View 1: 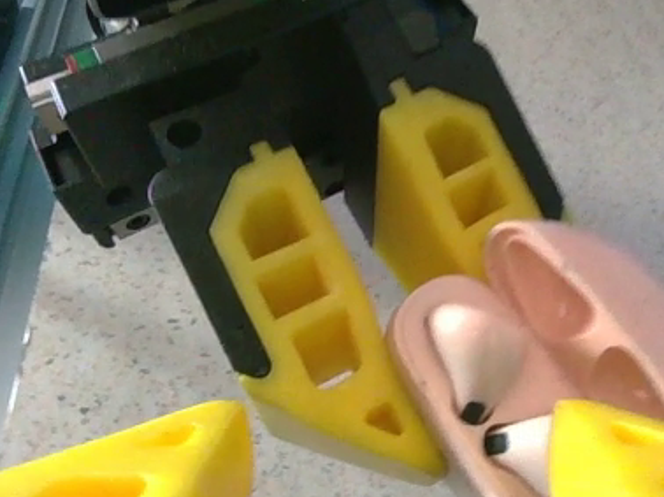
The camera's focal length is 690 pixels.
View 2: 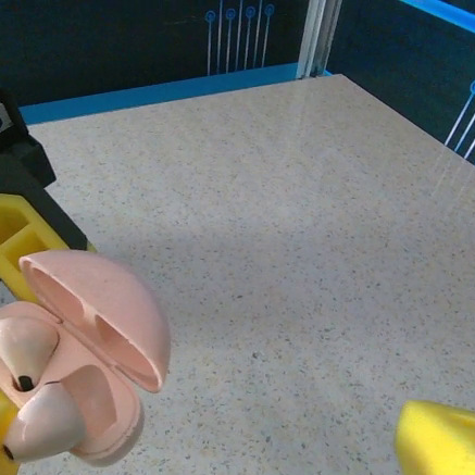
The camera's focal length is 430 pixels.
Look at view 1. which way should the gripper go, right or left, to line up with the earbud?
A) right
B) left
A
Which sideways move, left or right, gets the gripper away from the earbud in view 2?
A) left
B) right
B
